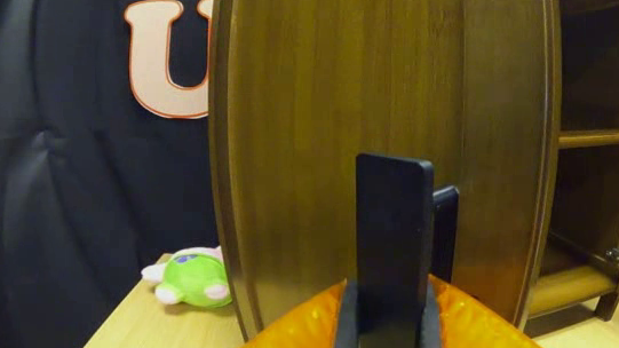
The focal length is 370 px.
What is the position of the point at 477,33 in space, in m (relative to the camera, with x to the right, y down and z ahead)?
(0.063, -0.060, 0.118)

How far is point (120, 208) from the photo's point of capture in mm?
909

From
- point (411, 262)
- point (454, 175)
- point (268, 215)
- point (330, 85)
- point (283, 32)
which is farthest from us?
point (268, 215)

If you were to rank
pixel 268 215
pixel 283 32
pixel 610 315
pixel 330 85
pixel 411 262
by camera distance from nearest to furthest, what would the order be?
pixel 411 262
pixel 330 85
pixel 283 32
pixel 268 215
pixel 610 315

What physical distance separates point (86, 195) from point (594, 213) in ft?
3.668

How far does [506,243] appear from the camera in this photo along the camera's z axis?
12.0cm

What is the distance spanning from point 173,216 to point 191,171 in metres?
0.158

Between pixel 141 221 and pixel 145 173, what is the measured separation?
15.6 centimetres

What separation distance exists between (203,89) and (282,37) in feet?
1.881

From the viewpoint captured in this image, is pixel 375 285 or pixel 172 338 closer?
pixel 375 285

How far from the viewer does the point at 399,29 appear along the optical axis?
157mm

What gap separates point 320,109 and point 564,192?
0.599 meters

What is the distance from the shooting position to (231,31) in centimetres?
29.6

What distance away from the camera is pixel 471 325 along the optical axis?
0.097 m

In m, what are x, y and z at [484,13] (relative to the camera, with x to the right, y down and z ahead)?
(0.064, -0.068, 0.113)

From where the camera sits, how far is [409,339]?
0.363ft

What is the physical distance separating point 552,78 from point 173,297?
700 millimetres

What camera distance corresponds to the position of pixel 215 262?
0.680 metres

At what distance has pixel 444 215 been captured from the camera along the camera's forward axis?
13.6cm

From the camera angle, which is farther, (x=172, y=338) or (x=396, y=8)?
(x=172, y=338)

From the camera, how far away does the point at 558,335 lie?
17.77 inches

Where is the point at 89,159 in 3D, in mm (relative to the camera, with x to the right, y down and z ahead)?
(-577, -14, 833)

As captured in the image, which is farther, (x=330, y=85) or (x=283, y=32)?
(x=283, y=32)
